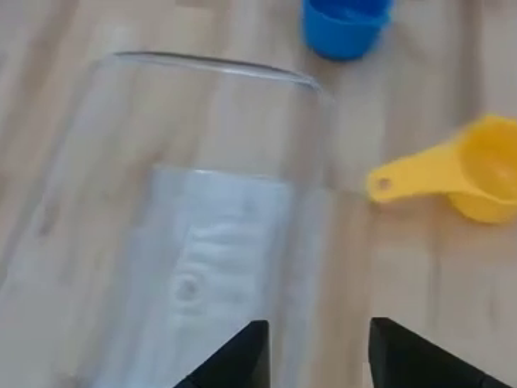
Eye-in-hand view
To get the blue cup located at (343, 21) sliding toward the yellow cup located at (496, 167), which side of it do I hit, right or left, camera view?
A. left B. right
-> A.
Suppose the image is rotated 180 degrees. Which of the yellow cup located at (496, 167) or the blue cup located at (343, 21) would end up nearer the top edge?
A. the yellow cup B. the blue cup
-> A.
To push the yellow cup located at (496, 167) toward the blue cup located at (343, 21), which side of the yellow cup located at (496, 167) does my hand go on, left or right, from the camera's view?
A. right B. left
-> A.
